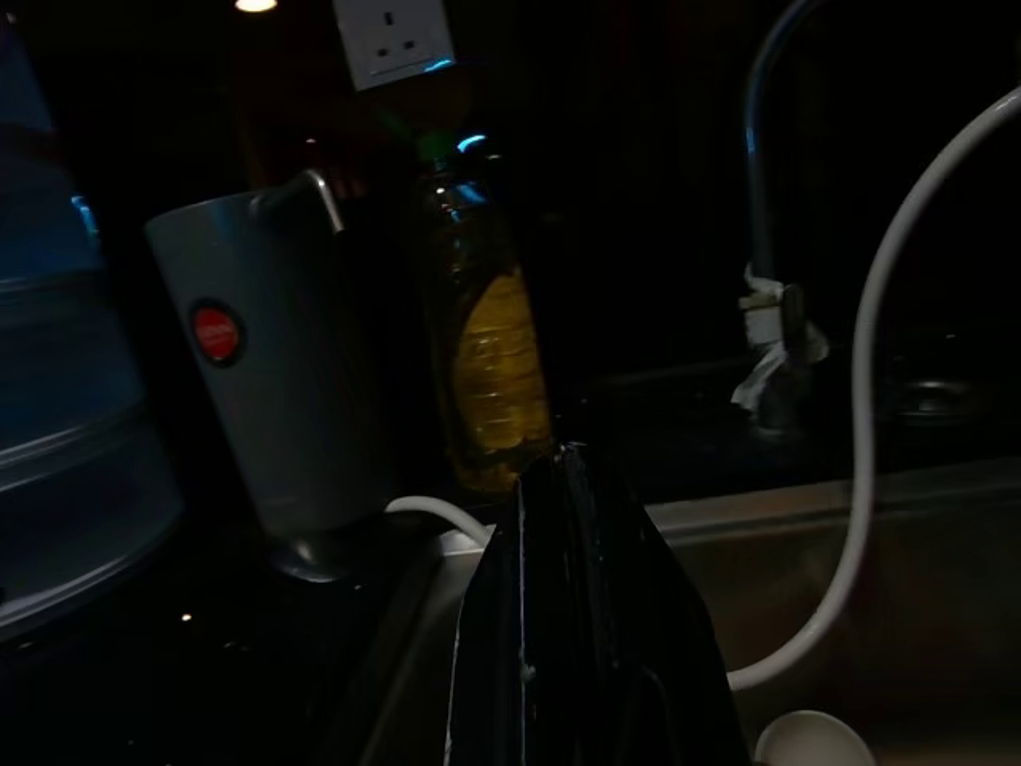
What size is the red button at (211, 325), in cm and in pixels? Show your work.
Actual size ~ 3.6 cm
Opposite edges: (200, 308), (231, 355)
Size in the image = sqrt((231 - 200)**2 + (355 - 308)**2) = 56 px
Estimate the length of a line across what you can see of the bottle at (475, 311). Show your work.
Actual size ~ 7.6 cm
Opposite edges: (428, 320), (528, 302)
Size in the image = sqrt((528 - 428)**2 + (320 - 302)**2) = 102 px
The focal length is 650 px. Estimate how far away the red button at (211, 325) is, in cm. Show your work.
Distance = focal length * actual size / size in the image = 650 * 3.6 / 56 = 41.8 cm
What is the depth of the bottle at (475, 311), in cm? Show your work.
Distance = focal length * actual size / size in the image = 650 * 7.6 / 102 = 48.4 cm
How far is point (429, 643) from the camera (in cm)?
38.0
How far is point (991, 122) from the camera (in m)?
0.31
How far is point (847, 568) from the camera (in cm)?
39.4
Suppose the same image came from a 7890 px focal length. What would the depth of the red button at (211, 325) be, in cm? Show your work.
Distance = focal length * actual size / size in the image = 7890 * 3.6 / 56 = 507.2 cm
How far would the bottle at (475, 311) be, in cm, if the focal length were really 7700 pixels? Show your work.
Distance = focal length * actual size / size in the image = 7700 * 7.6 / 102 = 573.7 cm
